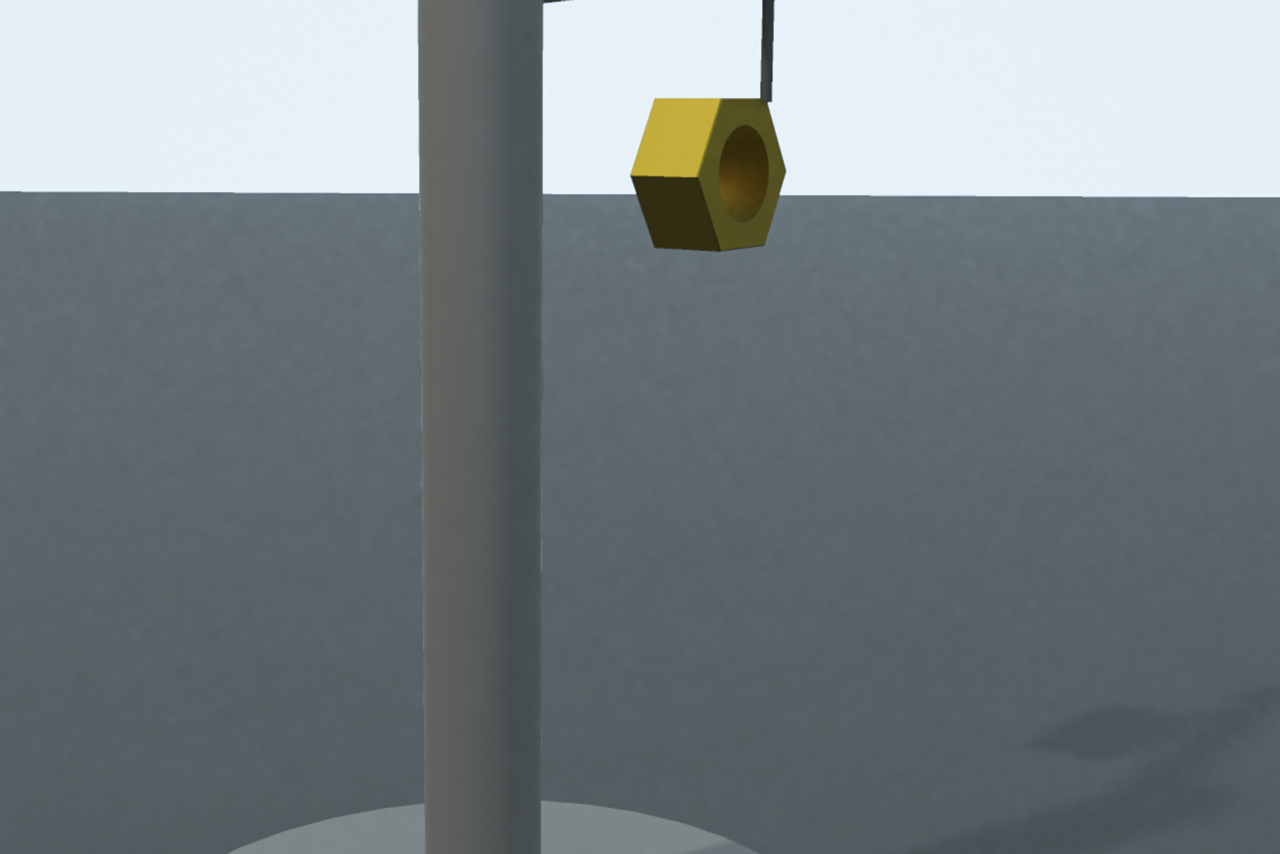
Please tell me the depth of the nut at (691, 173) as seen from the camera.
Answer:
It's about 35.6 cm away.
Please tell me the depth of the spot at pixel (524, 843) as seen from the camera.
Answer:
It's about 31.4 cm away.
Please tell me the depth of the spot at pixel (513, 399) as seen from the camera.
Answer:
It's about 29.9 cm away.
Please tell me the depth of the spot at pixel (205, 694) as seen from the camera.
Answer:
It's about 50.4 cm away.
